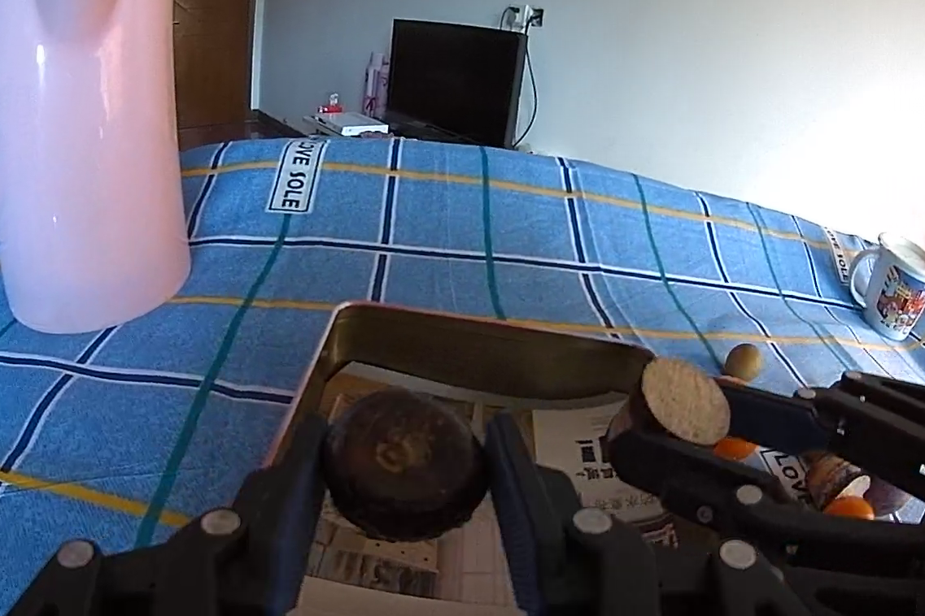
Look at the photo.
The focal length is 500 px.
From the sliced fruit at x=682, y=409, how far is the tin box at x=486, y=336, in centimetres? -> 10.5 centimetres
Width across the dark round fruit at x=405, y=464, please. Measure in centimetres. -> 3.4 centimetres
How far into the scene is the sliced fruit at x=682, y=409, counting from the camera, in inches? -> 5.0 inches
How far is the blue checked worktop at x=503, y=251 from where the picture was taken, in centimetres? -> 37.0 centimetres
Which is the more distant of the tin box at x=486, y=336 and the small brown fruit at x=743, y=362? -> the small brown fruit
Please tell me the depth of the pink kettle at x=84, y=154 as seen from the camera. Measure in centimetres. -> 21.0 centimetres
